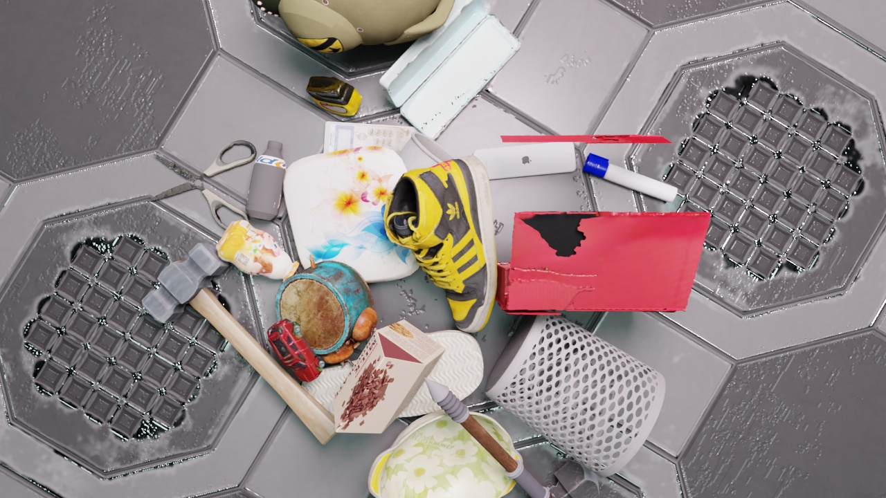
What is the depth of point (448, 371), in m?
0.860
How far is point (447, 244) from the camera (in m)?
0.767
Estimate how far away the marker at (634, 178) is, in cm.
90.8
